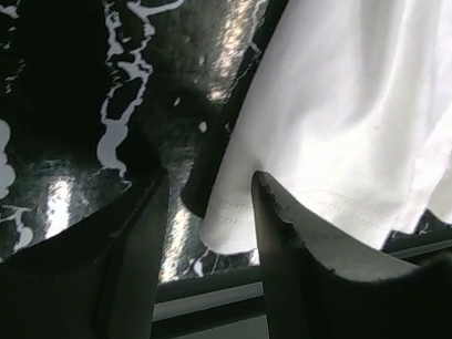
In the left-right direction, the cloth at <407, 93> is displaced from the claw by 6.9 cm to the right.
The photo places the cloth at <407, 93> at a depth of 15.0 cm.
